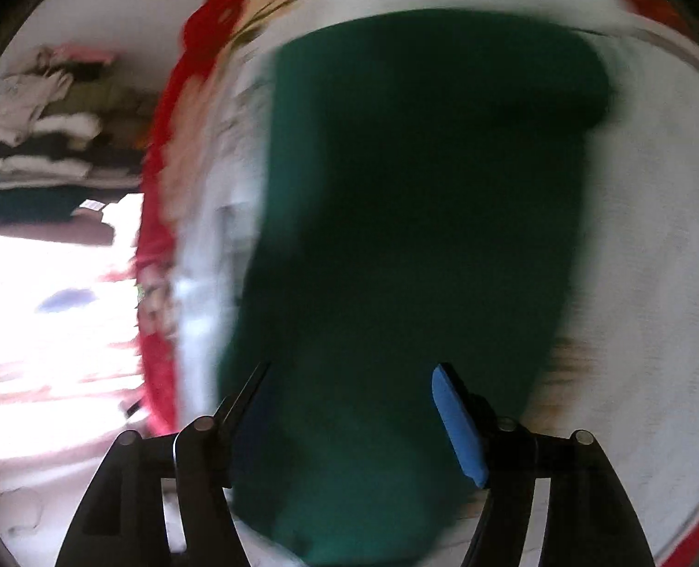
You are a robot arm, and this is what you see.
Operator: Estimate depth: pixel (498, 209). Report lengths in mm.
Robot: Roughly 145 millimeters.
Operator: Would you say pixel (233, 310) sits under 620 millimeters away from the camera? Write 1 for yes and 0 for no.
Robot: 1
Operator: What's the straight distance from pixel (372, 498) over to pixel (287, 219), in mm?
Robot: Looks like 251 millimeters.
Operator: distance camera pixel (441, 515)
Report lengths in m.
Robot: Approximately 0.160 meters.
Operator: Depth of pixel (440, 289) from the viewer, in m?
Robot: I'd estimate 0.167 meters.
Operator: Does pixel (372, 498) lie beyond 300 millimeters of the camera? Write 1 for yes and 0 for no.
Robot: 0
